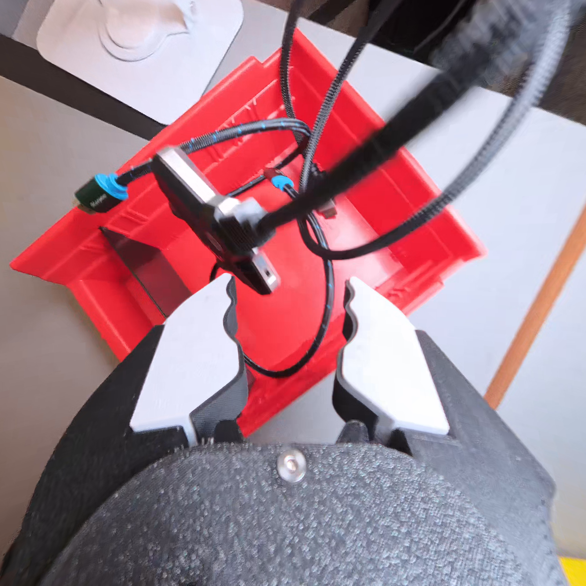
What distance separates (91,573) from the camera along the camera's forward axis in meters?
0.037

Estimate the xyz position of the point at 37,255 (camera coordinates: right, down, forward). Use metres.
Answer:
(-0.200, -0.029, 0.192)

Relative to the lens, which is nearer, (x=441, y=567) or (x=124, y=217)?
(x=441, y=567)

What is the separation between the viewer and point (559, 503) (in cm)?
23.8

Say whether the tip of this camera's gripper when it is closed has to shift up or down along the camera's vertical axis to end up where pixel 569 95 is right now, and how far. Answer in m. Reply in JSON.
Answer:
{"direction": "up", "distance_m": 0.715}

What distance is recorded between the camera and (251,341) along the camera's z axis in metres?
0.273

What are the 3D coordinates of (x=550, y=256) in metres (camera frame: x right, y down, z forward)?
(0.262, -0.037, 0.250)

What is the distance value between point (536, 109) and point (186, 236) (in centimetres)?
39.5

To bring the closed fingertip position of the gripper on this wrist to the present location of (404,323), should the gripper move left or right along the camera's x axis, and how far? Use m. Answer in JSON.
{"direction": "right", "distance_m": 0.044}

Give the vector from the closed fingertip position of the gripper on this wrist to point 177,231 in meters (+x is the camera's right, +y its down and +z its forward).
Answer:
(-0.127, -0.060, 0.128)

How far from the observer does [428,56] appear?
2.926ft

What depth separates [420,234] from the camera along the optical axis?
0.655ft

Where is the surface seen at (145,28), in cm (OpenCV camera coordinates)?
(-17.0, -30.5, 28.3)

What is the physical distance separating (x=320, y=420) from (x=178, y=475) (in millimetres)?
250

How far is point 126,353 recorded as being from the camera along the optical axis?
9.24 inches

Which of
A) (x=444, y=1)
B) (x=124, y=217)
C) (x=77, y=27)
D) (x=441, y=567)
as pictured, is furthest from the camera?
(x=444, y=1)

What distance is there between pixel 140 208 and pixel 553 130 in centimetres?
41.3

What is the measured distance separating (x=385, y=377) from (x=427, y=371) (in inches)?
0.54

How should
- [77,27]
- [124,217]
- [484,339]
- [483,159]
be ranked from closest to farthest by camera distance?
[483,159]
[124,217]
[484,339]
[77,27]

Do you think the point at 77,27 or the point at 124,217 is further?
the point at 77,27

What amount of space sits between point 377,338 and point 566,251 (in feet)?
0.973

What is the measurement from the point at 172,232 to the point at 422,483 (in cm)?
29.2

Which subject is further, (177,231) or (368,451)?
(177,231)

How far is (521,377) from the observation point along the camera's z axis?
0.242 metres

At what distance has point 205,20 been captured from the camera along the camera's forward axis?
0.283m

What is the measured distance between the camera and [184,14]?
264 mm

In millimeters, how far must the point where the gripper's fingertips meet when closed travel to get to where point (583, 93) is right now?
1483
